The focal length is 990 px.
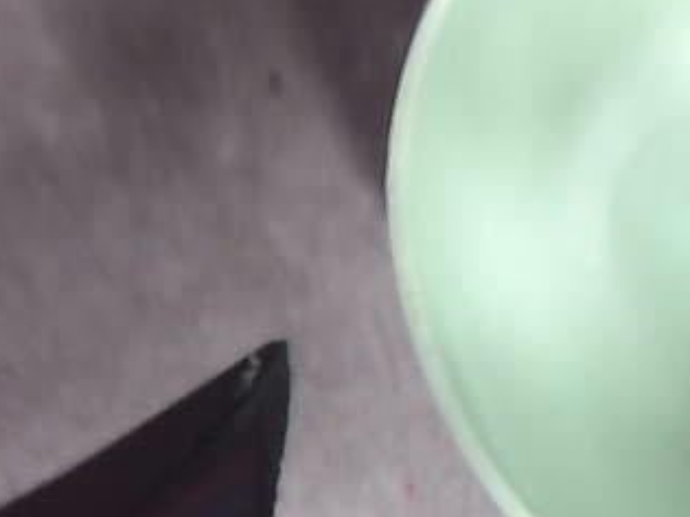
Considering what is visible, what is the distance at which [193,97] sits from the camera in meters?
0.267

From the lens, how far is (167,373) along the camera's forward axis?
261 mm

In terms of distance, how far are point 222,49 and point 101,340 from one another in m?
0.080

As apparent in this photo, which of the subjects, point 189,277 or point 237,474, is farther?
point 189,277

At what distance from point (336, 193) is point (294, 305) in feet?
0.100

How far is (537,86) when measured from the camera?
0.718 feet

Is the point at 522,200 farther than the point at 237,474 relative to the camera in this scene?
Yes

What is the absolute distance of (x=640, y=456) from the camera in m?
0.210

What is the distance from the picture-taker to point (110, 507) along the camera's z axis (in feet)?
0.309

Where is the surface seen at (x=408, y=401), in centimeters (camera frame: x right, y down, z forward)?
(1.6, 3.6, 25.5)

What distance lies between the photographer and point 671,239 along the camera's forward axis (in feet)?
0.806

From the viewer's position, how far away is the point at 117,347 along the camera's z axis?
263 mm

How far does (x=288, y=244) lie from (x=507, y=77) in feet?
0.259

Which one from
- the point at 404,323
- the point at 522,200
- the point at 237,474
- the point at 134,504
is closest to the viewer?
the point at 134,504

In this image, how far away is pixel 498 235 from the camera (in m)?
0.215

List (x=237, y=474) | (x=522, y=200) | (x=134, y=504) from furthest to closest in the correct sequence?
(x=522, y=200) → (x=237, y=474) → (x=134, y=504)

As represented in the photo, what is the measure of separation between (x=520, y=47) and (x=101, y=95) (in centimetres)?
11.7

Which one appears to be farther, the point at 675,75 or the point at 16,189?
the point at 16,189

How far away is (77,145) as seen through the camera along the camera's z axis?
0.268 metres

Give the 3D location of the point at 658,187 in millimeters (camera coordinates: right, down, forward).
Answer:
(80, -18, 247)

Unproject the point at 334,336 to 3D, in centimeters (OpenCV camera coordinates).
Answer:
(-0.3, 1.9, 25.6)

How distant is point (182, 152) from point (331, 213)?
4.2 centimetres

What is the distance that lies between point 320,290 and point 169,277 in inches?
1.51
